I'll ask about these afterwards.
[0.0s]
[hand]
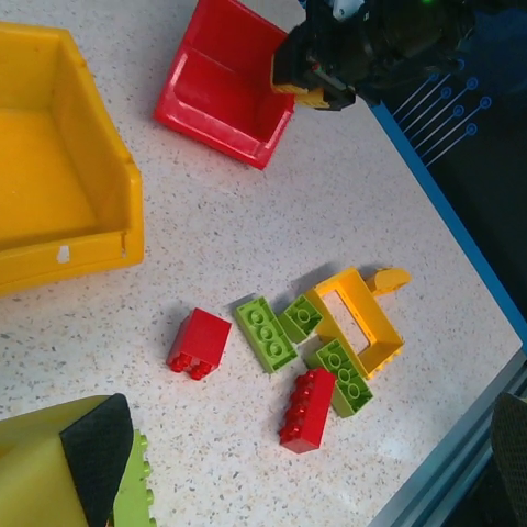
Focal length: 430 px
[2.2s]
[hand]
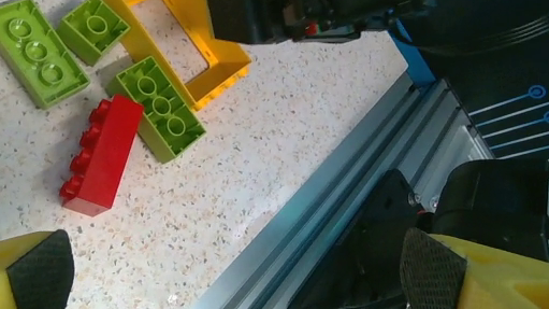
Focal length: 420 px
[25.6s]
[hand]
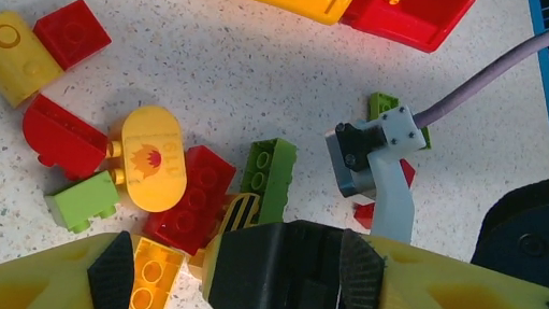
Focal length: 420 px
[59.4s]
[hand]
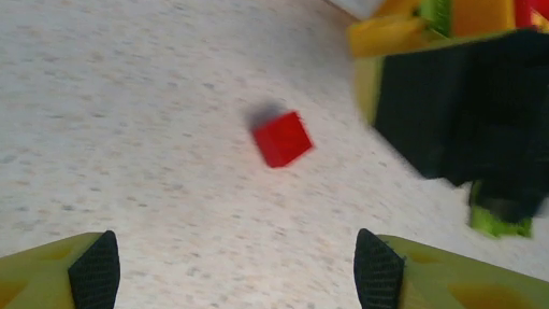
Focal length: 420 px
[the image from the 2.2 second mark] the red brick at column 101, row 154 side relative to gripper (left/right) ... left
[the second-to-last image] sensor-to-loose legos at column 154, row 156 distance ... 25.0 centimetres
